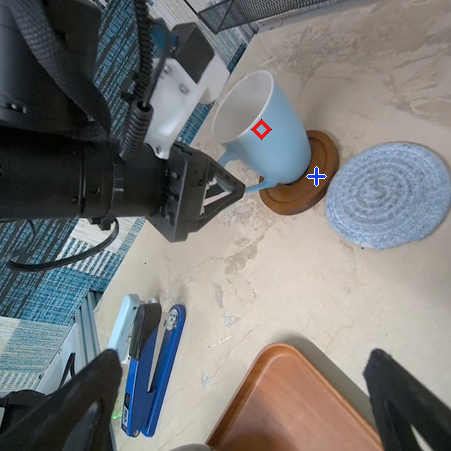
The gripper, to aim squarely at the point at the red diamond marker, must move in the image up.
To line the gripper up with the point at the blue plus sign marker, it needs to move 0.089 m right.
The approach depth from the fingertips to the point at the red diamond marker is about 0.190 m.
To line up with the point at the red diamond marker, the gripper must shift right.
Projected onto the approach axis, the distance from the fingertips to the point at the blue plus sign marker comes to 0.225 m.
